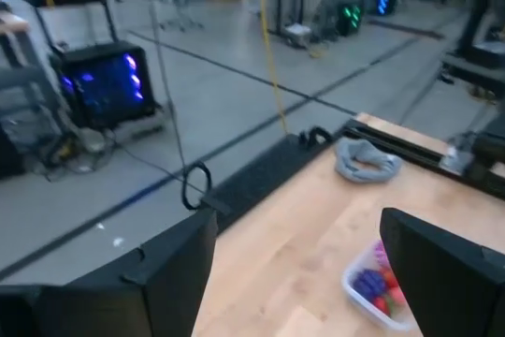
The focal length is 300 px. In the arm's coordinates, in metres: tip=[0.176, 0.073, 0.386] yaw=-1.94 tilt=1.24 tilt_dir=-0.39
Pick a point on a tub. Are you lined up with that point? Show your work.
Tub: pixel (372, 286)
Going straight down, the gripper lands: below the image
Error right in the image ≈ 0.174 m
Error up in the image ≈ 0.190 m
Image right, in the arm's axes = (cos(yaw), sin(yaw)) = (cos(-1.94), sin(-1.94)) = (-0.361, -0.933)
Image up, in the arm's axes = (-sin(yaw), cos(yaw)) = (0.933, -0.361)
Move = error right × image right + error up × image up = 0.174 × (-0.361, -0.933) + 0.190 × (0.933, -0.361) = (0.114, -0.231) m
Target = tip + move = (0.176, 0.073) + (0.114, -0.231) = (0.290, -0.158) m
Length of the move = √(0.114² + (-0.231)²) = 0.258 m
Lined up (within 0.02 m)? 0.258 ≥ 0.02, so no
